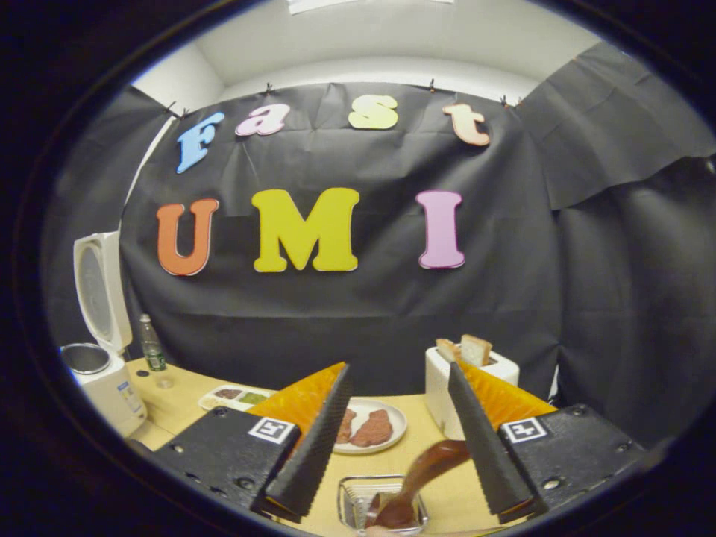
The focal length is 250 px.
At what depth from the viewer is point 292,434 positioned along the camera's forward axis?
62mm

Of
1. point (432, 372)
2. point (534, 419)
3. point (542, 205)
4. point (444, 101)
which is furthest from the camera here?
point (444, 101)

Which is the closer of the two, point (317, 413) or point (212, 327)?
point (317, 413)

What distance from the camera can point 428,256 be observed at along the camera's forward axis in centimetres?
77.8

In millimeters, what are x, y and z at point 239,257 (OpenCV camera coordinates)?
(-411, -43, 760)

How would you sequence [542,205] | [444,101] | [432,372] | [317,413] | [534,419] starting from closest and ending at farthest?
[534,419], [317,413], [432,372], [542,205], [444,101]

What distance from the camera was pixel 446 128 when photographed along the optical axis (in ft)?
2.623

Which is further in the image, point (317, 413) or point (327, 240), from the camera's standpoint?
point (327, 240)

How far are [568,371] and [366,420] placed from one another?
0.776 metres

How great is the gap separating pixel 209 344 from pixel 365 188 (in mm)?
843

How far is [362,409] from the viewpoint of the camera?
44.8 centimetres

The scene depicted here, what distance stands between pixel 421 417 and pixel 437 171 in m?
0.879

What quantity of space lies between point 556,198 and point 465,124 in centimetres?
53.2

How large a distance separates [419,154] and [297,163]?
44.7cm

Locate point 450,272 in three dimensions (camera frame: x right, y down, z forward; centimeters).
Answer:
(31.5, 1.5, 78.5)

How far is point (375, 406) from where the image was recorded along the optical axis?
17.79 inches

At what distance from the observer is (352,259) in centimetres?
78.0

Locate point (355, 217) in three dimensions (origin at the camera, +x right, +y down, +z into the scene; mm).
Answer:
(-12, -191, 780)

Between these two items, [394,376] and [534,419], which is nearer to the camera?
[534,419]

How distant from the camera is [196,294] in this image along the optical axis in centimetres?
73.1

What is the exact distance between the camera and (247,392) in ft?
1.633

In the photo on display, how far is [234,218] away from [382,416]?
0.804 metres

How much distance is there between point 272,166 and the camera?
30.05 inches
